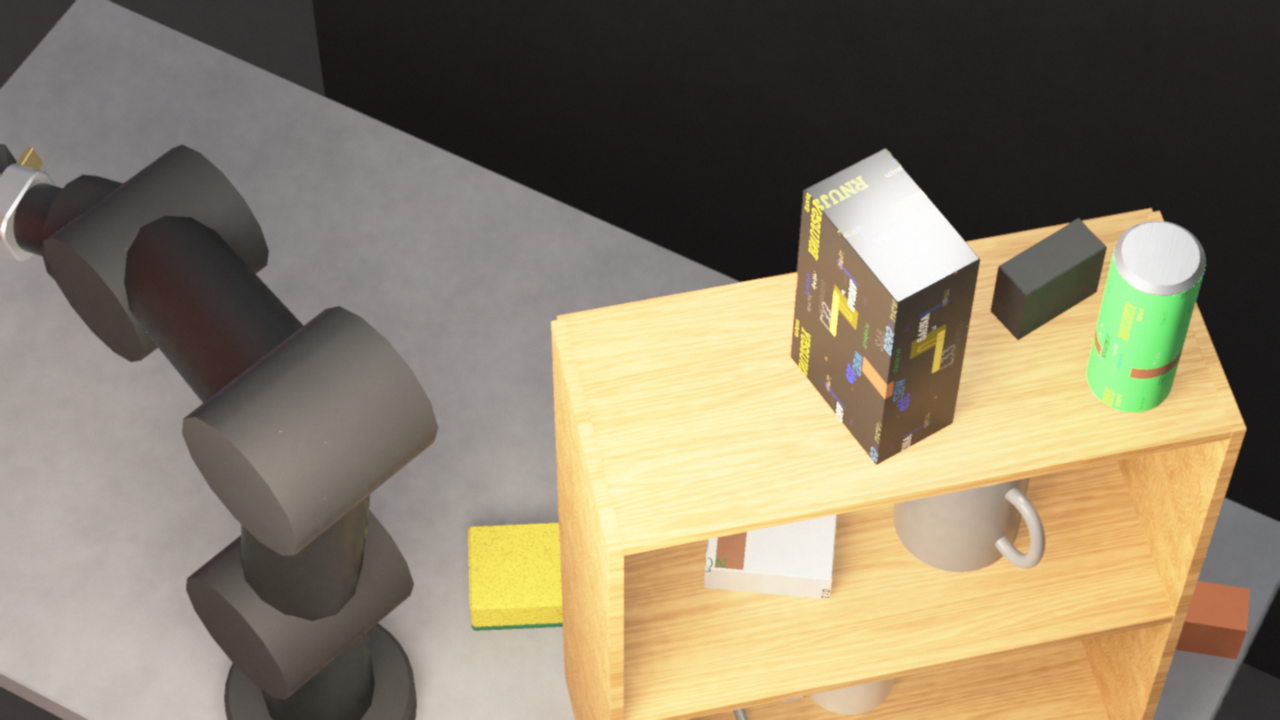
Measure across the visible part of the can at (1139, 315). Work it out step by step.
Real span ≈ 5.2 cm
Edge pixels: (1101, 305), (1187, 328)
Apparent span = √((1187 − 1101)² + (328 − 305)²) = 89 px
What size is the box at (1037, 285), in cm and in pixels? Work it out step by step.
Real span ≈ 8.1 cm
Edge pixels: (992, 313), (1104, 244)
Apparent span = √((1104 − 992)² + (313 − 244)²) = 132 px
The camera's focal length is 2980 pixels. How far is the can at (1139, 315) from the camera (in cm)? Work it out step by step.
Distance = focal length × real span / apparent span = 2980 × 5.2 / 89 = 174.1 cm
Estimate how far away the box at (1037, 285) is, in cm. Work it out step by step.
Distance = focal length × real span / apparent span = 2980 × 8.1 / 132 = 182.9 cm
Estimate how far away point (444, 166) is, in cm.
252.8
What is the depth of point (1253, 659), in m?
3.157
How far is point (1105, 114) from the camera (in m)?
2.604
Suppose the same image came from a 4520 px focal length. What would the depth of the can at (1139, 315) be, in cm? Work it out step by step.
Distance = focal length × real span / apparent span = 4520 × 5.2 / 89 = 264.1 cm
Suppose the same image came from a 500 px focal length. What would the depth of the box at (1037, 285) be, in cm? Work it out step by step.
Distance = focal length × real span / apparent span = 500 × 8.1 / 132 = 30.7 cm
